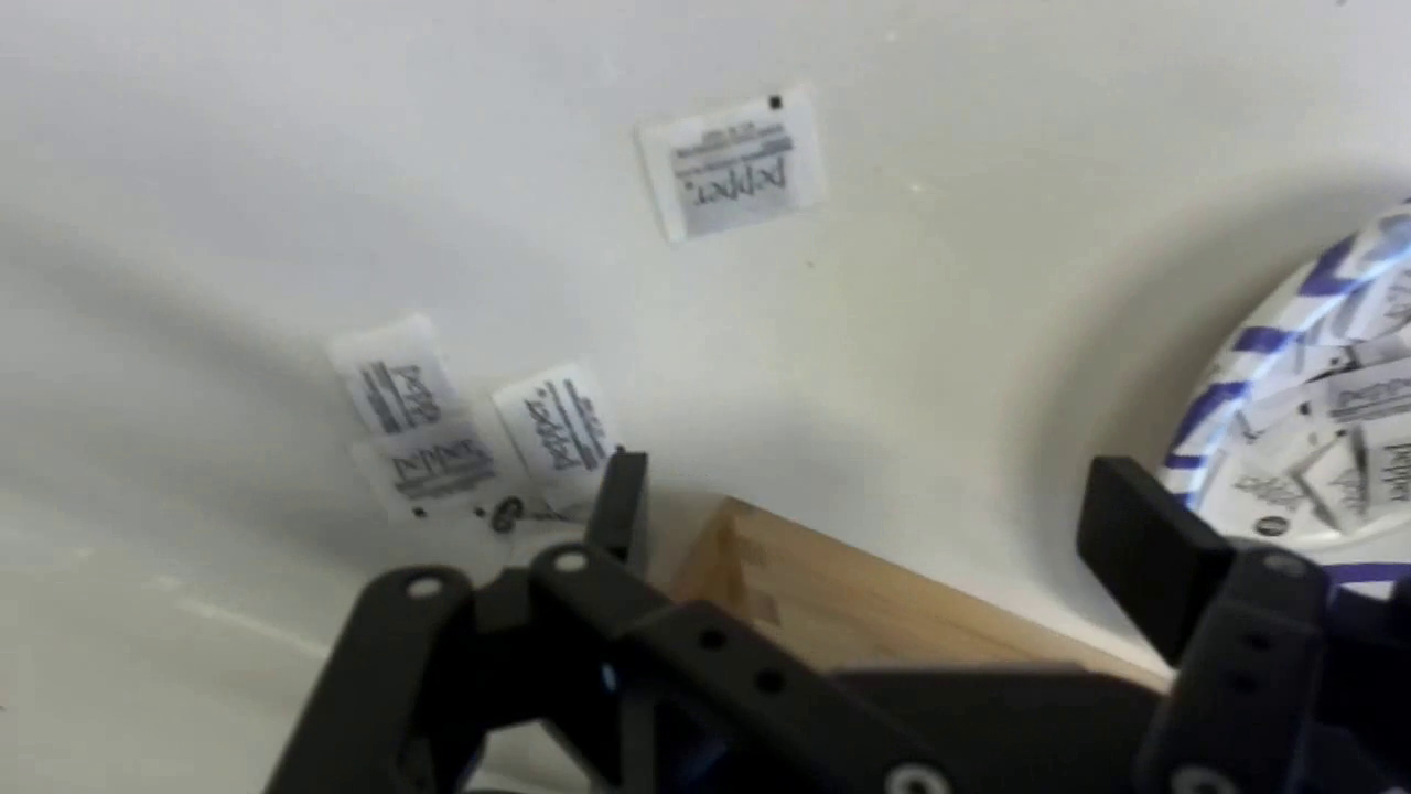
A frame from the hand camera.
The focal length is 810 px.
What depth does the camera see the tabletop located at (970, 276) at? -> 7.9in.
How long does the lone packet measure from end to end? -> 1.6in.
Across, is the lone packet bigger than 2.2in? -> No.
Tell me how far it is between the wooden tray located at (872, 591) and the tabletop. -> 3.5in.
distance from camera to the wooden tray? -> 8.7in.
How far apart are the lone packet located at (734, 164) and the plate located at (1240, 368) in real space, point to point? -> 4.8in.
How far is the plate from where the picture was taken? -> 7.0in.
